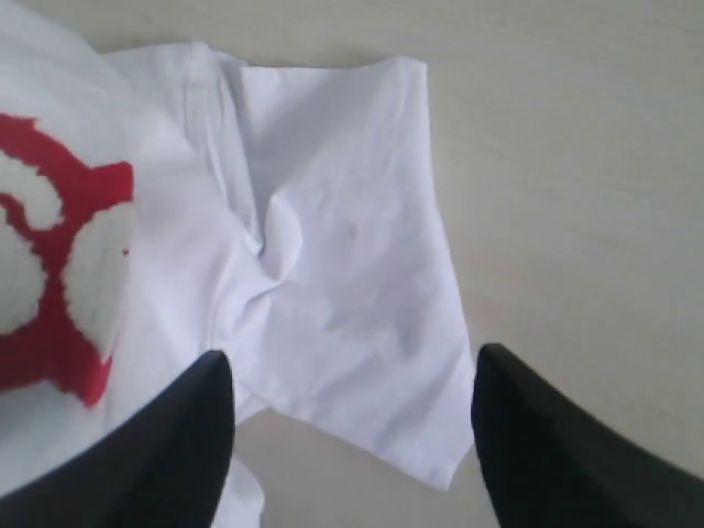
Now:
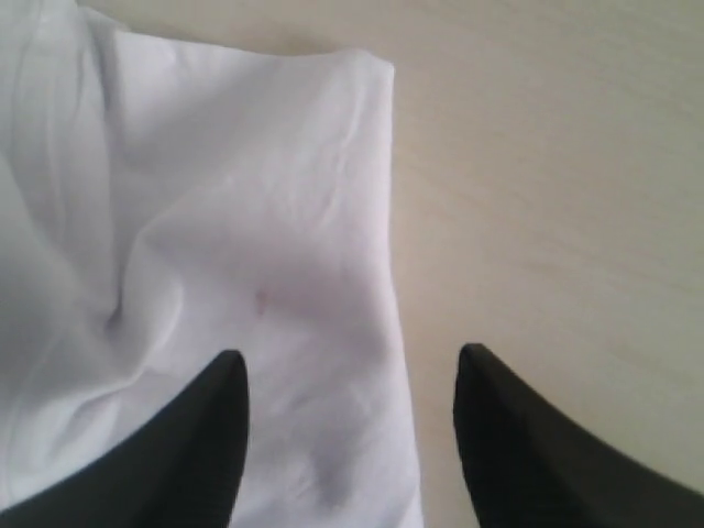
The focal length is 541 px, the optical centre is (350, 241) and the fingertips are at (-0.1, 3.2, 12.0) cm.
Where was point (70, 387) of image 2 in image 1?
[242, 290]
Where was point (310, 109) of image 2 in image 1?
[370, 102]
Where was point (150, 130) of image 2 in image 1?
[268, 129]
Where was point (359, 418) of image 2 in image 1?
[423, 298]
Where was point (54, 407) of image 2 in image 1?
[234, 301]
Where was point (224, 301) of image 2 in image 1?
[329, 234]
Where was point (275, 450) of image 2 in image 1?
[370, 324]
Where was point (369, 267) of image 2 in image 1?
[419, 201]
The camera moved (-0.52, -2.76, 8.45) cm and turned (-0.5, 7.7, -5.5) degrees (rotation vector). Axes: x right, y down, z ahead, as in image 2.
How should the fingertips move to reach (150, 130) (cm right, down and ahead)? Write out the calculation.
In image 1: (268, 129)
Lens distortion: small
Without the rotation = (268, 129) rotated by (0.5, -7.7, 5.5) degrees = (203, 110)
Parallax in x = 203 − 150 = 53 px
Pixels from centre = 203 − 350 = -147 px
Depth = (focal length × move right − pixels from centre × move ahead) / parallax = (541 × (-0.52) − (-147) × 8.45) / 53 = (-281.32 − (-1242.15)) / 53 = 960.83 / 53 = 18.1 cm
Right of the camera = (x − centre x) × depth / focal length = (150 − 350) × 18.1 / 541 = -6.7 cm
Down from the camera = (y − centre y) × depth / focal length = (130 − 241) × 18.1 / 541 = -3.7 cm
Offset = (right, down, depth) − fingertips = (-6.7, -3.7, 18.1) − (-0.1, 3.2, 12.0) = (-6.6, -6.9, 6.1) cm
If I closed now, would that point be between the fingertips? no
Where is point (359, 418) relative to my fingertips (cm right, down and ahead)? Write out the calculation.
In image 1: (423, 298)
Lens distortion: small
Without the rotation = (423, 298) rotated by (0.5, -7.7, 5.5) degrees = (344, 296)
Parallax in y = 296 − 418 = -122 px
Pixels from centre = 296 − 241 = 55 px
Depth = (focal length × move down − pixels from centre × move ahead) / parallax = (541 × (-2.76) − 55 × 8.45) / (-122) = (-1493.16 − 464.75) / (-122) = -1957.91 / (-122) = 16.0 cm
Right of the camera = (x − centre x) × depth / focal length = (359 − 350) × 16.0 / 541 = 0.3 cm
Down from the camera = (y − centre y) × depth / focal length = (418 − 241) × 16.0 / 541 = 5.2 cm
Offset = (right, down, depth) − fingertips = (0.3, 5.2, 16.0) − (-0.1, 3.2, 12.0) = (0.4, 2.0, 4.0) cm
If I closed now, would that point be between the fingertips? no
